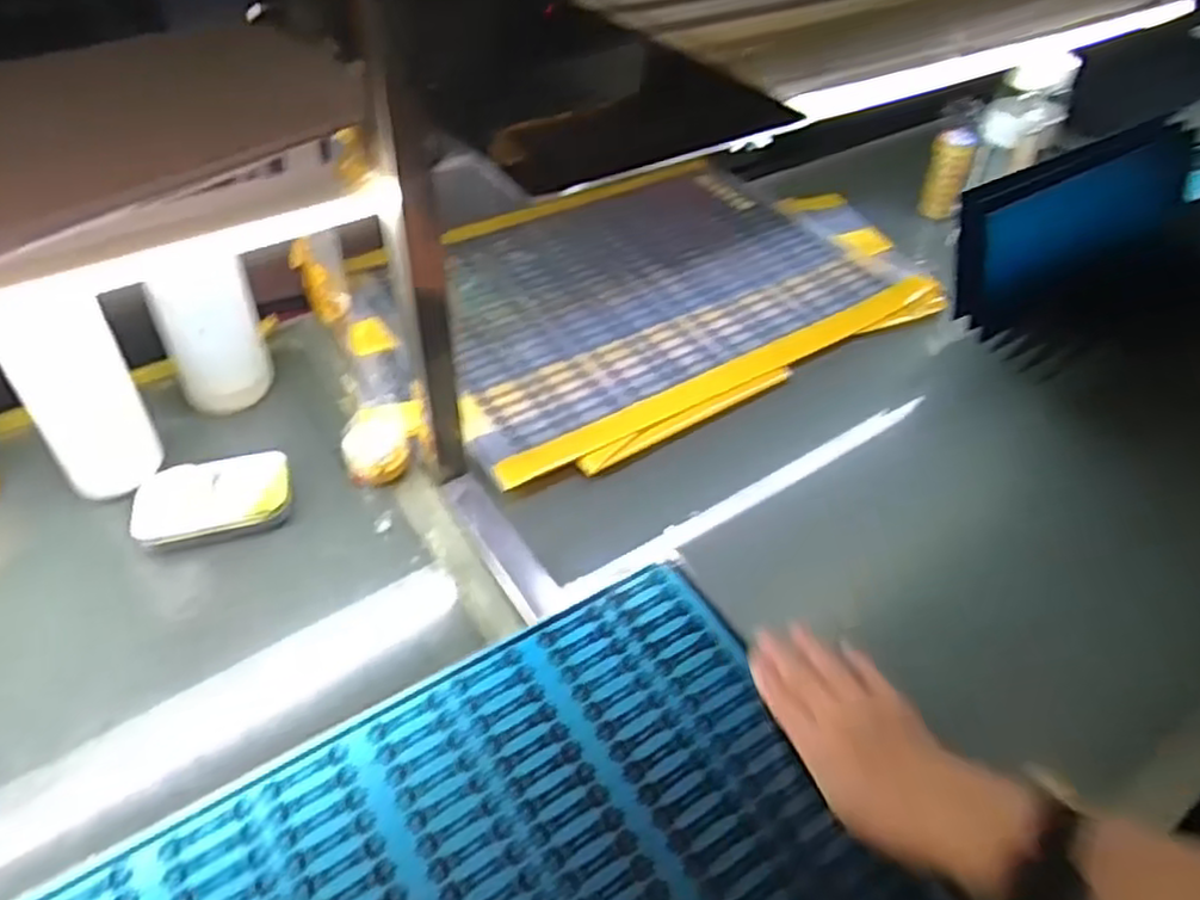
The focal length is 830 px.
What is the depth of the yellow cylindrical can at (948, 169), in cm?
106.7
